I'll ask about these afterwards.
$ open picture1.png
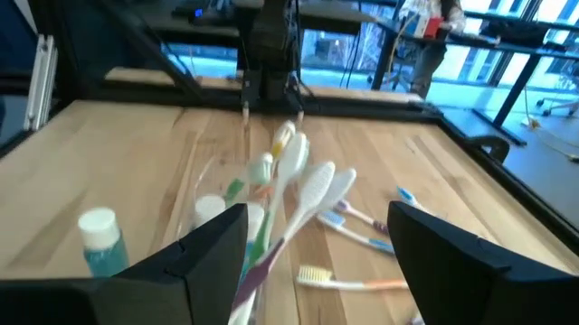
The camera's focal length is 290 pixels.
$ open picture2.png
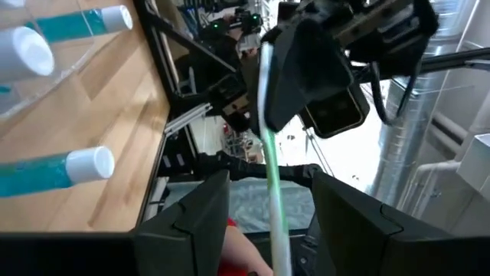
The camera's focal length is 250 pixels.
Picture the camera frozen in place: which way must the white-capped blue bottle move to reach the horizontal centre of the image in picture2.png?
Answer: right
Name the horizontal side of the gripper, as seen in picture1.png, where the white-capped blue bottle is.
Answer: left
